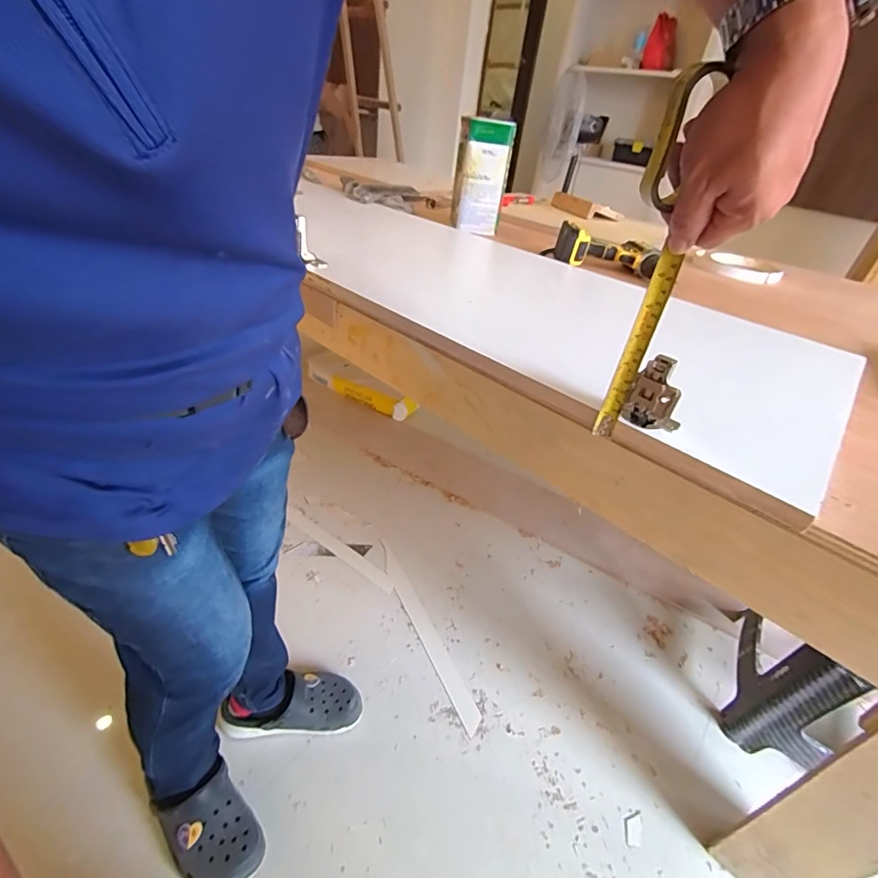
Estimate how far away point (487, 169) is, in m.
1.02
